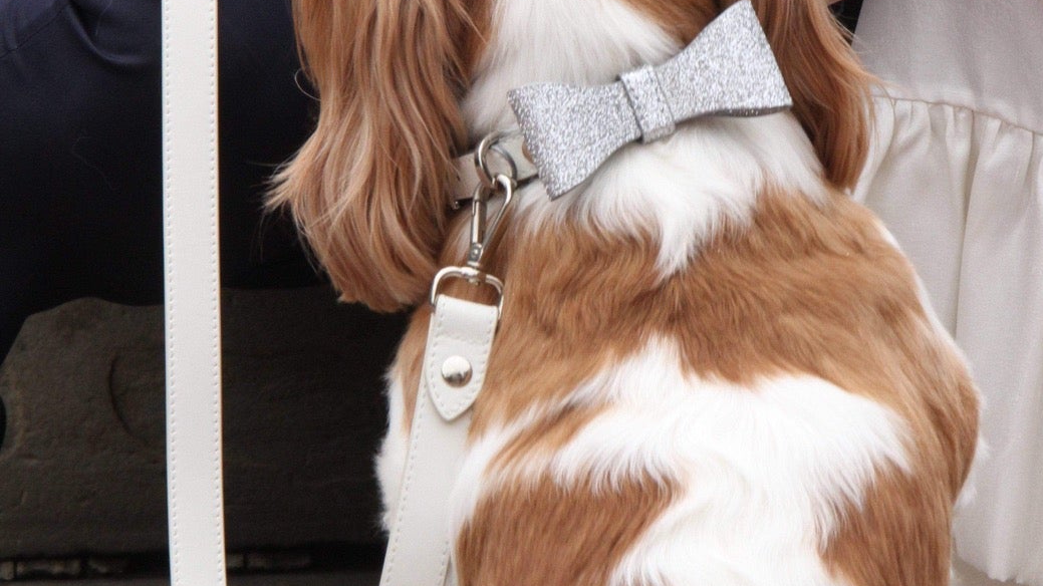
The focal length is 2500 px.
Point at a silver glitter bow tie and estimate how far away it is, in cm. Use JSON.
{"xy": [648, 99], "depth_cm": 91.6}
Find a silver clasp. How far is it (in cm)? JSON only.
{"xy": [483, 219], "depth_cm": 92.3}
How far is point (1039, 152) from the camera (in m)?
1.13
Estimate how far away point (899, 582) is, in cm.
87.4
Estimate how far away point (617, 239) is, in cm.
91.0
